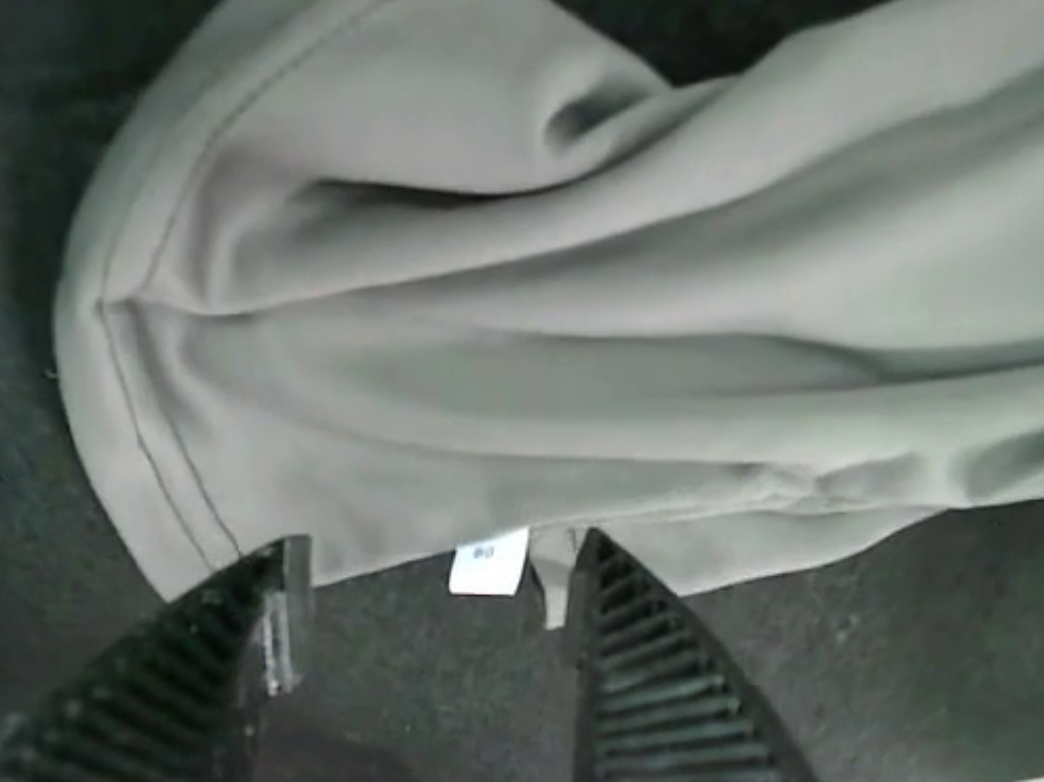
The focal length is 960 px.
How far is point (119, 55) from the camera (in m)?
0.152
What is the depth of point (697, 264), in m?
0.152
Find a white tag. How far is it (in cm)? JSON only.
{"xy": [488, 565], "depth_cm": 20.6}
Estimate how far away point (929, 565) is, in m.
0.229
